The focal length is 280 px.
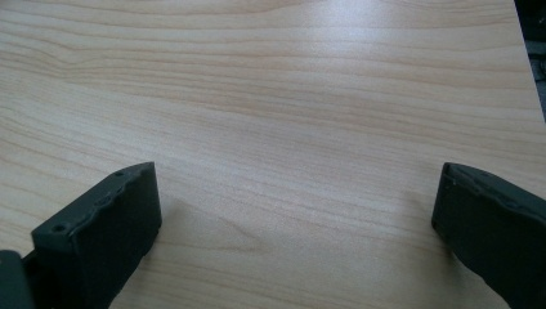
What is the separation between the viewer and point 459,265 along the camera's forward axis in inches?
3.57

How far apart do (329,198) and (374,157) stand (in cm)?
2.5

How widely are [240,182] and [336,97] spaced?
0.056 m

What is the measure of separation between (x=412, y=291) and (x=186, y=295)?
0.071m

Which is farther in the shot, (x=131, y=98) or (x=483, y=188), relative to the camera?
(x=131, y=98)

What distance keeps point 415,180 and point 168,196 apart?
9.1 cm

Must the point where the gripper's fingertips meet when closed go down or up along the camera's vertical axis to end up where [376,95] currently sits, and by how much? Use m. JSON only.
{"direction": "up", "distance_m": 0.032}

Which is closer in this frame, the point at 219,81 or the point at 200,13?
the point at 219,81

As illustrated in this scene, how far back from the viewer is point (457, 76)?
0.126m

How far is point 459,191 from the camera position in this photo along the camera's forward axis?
73 millimetres

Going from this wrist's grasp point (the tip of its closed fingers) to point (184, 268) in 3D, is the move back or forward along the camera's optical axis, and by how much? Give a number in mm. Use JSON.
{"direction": "back", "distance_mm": 22}

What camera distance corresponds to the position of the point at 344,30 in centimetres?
13.9

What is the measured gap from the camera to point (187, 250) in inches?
3.67

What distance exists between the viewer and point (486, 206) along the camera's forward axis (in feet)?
0.214

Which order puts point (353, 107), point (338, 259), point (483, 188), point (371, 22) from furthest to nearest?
point (371, 22) → point (353, 107) → point (338, 259) → point (483, 188)

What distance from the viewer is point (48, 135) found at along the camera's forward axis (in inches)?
4.44

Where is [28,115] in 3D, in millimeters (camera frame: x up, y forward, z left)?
(16, 117, 103)

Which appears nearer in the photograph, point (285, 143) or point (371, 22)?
point (285, 143)

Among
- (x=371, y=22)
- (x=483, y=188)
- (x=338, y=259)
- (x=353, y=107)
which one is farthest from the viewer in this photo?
(x=371, y=22)

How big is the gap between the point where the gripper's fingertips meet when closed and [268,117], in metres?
0.024

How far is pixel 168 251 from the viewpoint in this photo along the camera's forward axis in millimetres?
93

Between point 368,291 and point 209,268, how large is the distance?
5.1 cm

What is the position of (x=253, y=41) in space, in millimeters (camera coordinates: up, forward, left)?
(55, 136, 9)

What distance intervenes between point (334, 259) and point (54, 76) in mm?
142

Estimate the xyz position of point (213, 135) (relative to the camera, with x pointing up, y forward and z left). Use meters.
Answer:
(0.007, 0.113, 0.024)

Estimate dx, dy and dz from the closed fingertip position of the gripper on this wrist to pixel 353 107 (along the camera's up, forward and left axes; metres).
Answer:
(0.026, 0.006, -0.025)

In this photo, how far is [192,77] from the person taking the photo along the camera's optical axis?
0.413 ft
